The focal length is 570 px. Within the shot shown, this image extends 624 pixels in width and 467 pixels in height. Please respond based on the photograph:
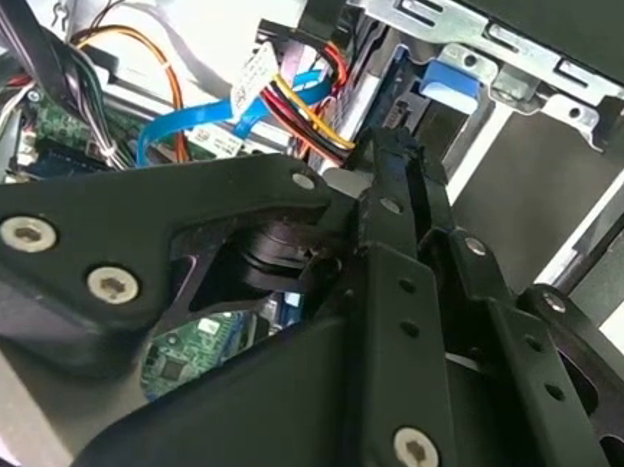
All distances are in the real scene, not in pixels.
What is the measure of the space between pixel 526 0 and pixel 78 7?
250 mm

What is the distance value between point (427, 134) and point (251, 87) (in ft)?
0.183

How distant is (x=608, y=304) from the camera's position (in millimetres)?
179

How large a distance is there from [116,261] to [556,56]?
0.121 meters

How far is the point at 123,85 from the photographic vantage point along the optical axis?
1.066 ft

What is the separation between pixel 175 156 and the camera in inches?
11.75

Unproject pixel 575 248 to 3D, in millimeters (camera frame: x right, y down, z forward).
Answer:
(84, 5, 176)

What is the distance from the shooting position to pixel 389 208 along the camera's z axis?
0.402 feet

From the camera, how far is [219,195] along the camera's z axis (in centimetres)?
9.6

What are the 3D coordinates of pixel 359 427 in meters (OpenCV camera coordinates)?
(0.005, 0.021, 0.064)

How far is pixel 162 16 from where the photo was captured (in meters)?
0.308

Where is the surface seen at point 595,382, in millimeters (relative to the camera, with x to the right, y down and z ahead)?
(52, 28, 103)

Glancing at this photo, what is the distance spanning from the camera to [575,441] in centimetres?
7.4

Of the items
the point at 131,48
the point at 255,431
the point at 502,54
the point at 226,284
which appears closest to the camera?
the point at 255,431

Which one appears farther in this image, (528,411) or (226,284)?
(226,284)

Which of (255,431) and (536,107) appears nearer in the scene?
(255,431)

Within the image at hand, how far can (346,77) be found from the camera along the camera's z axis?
0.227m

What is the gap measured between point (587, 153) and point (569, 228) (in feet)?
0.105

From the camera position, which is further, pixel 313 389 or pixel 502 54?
pixel 502 54

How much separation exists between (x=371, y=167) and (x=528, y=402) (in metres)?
0.076

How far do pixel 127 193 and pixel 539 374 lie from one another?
0.067 meters

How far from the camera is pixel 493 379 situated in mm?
89

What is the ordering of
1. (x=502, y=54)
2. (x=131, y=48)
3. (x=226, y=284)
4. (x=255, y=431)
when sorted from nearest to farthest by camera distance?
(x=255, y=431), (x=226, y=284), (x=502, y=54), (x=131, y=48)
